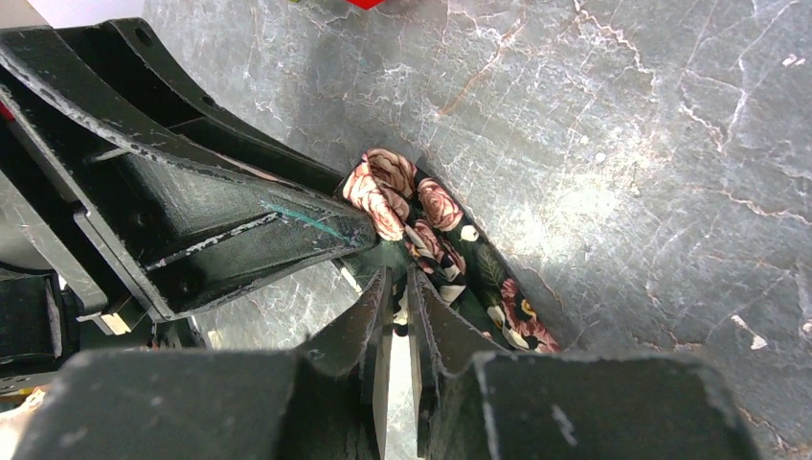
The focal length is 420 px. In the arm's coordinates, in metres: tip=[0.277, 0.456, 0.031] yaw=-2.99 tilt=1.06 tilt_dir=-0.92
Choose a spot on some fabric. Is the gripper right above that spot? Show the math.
Fabric: pixel (430, 235)
Where the gripper would land: (399, 277)
Error right in the image ≈ 0.007 m
Error up in the image ≈ 0.015 m
Image right, in the arm's axes = (cos(yaw), sin(yaw)) = (cos(-2.99), sin(-2.99)) = (-0.989, -0.151)
Image up, in the arm's axes = (-sin(yaw), cos(yaw)) = (0.151, -0.989)
Move = error right × image right + error up × image up = 0.007 × (-0.989, -0.151) + 0.015 × (0.151, -0.989) = (-0.005, -0.016) m
Goal = tip + move = (0.277, 0.456) + (-0.005, -0.016) = (0.272, 0.440) m
Distance to move = √((-0.005)² + (-0.016)²) = 0.017 m
Lined up (within 0.02 m)? 0.017 < 0.02, so yes
